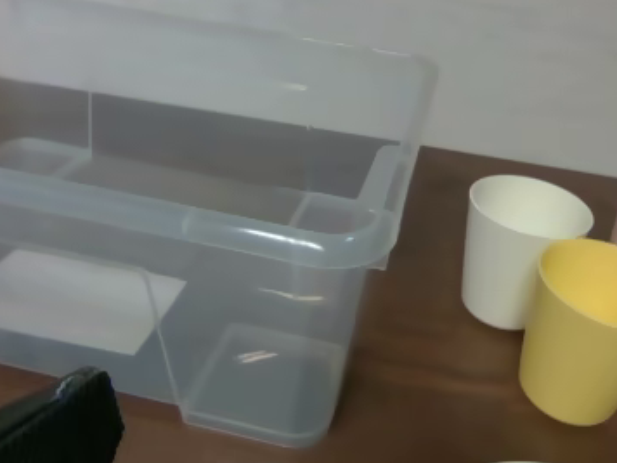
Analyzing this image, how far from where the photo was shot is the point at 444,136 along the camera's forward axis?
598mm

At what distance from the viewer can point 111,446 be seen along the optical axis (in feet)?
0.34

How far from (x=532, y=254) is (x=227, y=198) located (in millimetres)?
255

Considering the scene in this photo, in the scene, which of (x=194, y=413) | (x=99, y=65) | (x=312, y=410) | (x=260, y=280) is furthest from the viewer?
(x=99, y=65)

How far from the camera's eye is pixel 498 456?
0.28 m

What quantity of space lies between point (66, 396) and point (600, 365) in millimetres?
251

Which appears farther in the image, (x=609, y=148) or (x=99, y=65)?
(x=609, y=148)

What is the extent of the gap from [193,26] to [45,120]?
17.5 cm

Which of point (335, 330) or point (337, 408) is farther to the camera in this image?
point (337, 408)

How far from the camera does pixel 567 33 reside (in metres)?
0.51

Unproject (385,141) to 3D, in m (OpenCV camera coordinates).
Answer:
(0.063, -0.072, 0.445)

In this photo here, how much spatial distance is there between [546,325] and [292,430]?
0.14m

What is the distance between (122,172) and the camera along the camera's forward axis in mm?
497

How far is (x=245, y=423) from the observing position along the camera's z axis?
0.915 ft

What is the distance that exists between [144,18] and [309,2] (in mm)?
167

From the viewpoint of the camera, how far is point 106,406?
101mm

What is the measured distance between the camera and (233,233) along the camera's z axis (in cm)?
20.2

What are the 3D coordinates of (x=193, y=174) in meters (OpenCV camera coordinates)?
(-0.098, -0.050, 0.503)

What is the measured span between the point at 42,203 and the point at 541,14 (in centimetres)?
47.4

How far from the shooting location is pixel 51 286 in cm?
26.0

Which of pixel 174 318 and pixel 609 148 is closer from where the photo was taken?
pixel 174 318

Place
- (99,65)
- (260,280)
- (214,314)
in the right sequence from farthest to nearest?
(99,65), (214,314), (260,280)

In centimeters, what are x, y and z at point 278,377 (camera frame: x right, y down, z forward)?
(-1.2, 6.3, 25.0)
